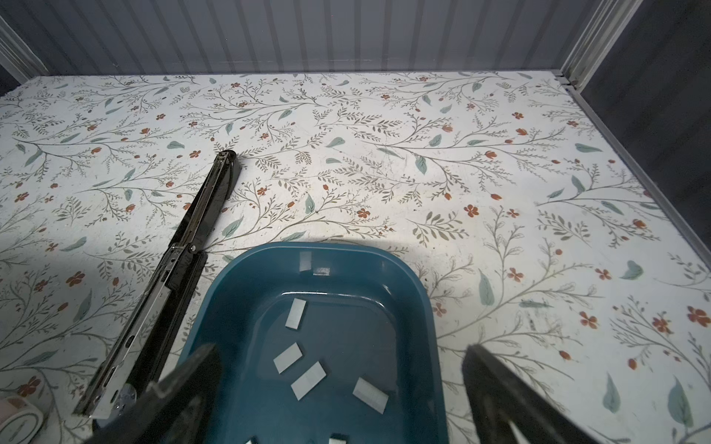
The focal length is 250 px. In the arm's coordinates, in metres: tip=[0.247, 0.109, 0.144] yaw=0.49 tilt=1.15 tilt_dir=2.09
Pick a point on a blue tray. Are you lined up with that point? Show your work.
Blue tray: at (366, 329)
Where the gripper would land if lowered straight down: (349, 396)
Offset right in the picture ≈ 0.016 m
Offset up in the picture ≈ 0.046 m
Picture right, in the arm's axes = (cos(yaw), sin(yaw)) = (cos(0.49), sin(0.49)) = (0.882, 0.471)
Picture up, in the arm's axes = (-sin(yaw), cos(yaw)) = (-0.471, 0.882)
Move = offset right · picture right + offset up · picture up = 0.016 · (0.882, 0.471) + 0.046 · (-0.471, 0.882) = (-0.008, 0.048) m
Target = tip + move = (0.247, 0.109) + (-0.008, 0.048) = (0.239, 0.157) m
Length of the move = √((-0.008)² + 0.048²) = 0.049 m
Lined up (within 0.02 m)? 0.049 ≥ 0.02, so no
